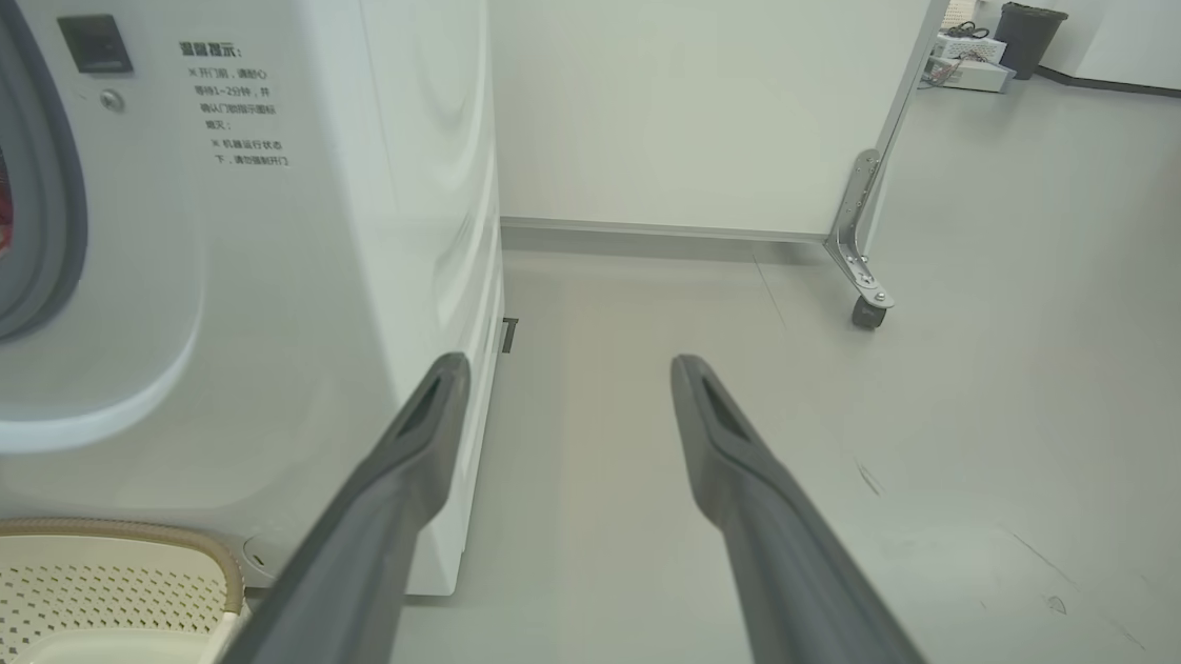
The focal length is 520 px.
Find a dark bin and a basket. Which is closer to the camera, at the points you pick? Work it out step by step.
Dark bin: pixel (1029, 23), depth ≈ 205.7 cm
Basket: pixel (75, 609), depth ≈ 39.0 cm
Depths: 39.0 < 205.7
Closer to the camera: basket
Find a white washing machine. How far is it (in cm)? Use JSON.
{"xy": [159, 376], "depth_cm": 27.8}
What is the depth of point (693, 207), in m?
0.834
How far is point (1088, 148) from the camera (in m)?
1.463
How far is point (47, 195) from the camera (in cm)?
21.6
